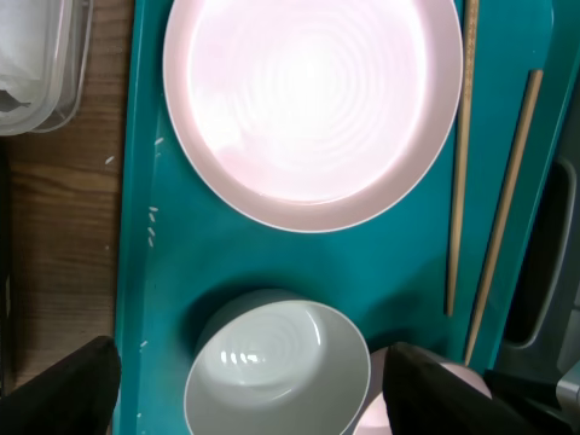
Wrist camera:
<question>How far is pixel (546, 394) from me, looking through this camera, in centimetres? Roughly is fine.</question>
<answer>Approximately 26 cm</answer>
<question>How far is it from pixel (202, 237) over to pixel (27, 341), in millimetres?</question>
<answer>Approximately 128 mm</answer>
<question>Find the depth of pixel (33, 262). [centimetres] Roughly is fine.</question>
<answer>Approximately 22 cm</answer>
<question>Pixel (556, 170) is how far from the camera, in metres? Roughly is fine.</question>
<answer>Approximately 0.31 m</answer>
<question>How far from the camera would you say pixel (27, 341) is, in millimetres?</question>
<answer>Approximately 231 mm</answer>
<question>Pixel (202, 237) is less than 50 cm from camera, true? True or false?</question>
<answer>True</answer>
